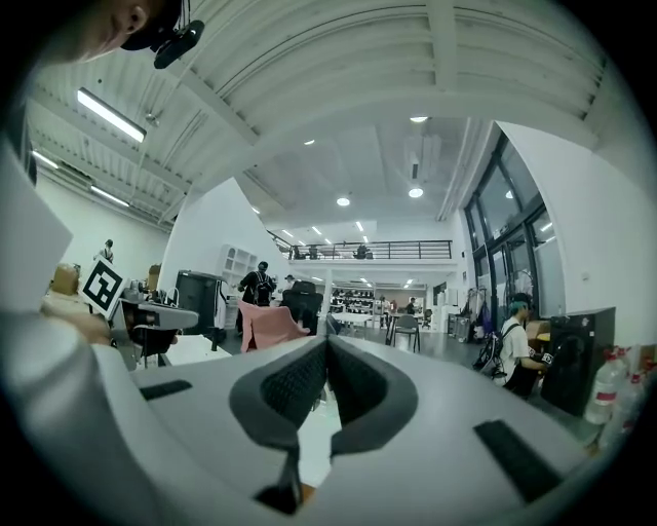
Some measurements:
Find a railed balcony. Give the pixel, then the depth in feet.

(x=370, y=247), 21.7 ft

